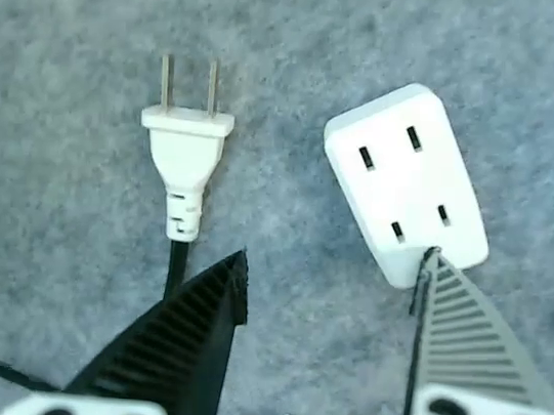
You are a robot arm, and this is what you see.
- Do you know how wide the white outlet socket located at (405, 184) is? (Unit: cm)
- Around 3.2 cm.
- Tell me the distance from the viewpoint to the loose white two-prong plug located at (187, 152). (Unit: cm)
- Around 12.3 cm.
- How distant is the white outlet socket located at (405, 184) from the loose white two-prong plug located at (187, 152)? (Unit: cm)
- Around 5.9 cm.
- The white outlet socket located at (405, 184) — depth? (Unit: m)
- Around 0.125 m.
